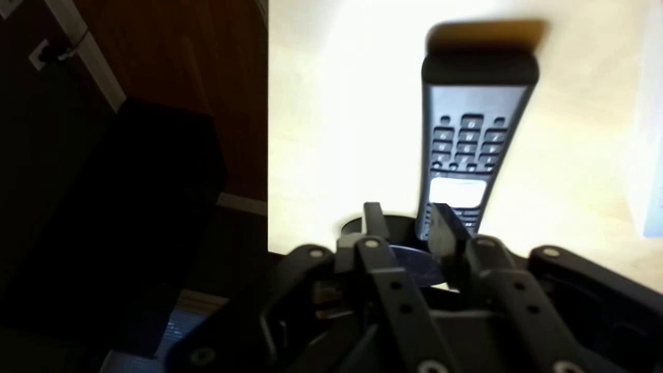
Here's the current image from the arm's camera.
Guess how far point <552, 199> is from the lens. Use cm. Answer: Approximately 28.0 cm
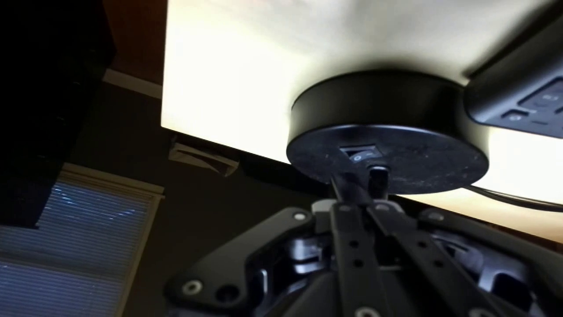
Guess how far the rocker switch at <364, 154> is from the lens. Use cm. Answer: Approximately 18.8 cm
